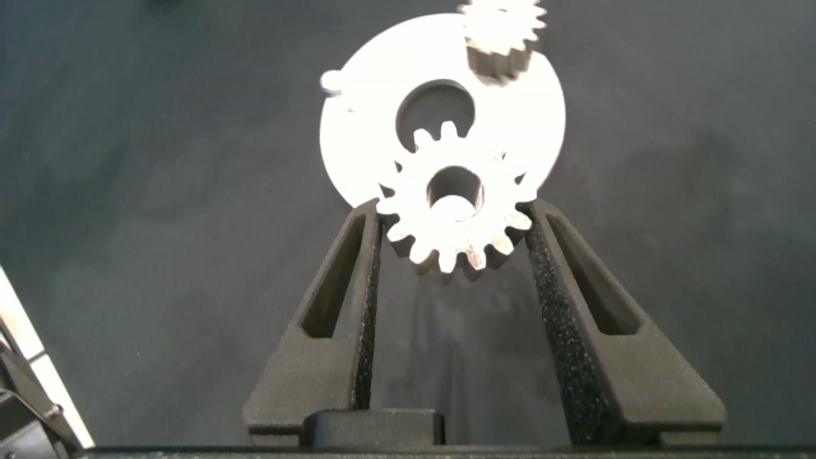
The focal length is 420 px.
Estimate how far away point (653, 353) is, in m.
0.071
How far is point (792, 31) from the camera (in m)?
0.216
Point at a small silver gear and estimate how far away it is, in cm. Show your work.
Pixel: (457, 171)
Edges: (412, 260), (492, 153)
Size in the image = sqrt((492 - 412)^2 + (260 - 153)^2) = 134 px
Physical size ≈ 3.6 cm
Depth = focal length * physical size / size in the image = 420 * 3.6 / 134 = 11.3 cm
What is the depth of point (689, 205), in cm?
20.6
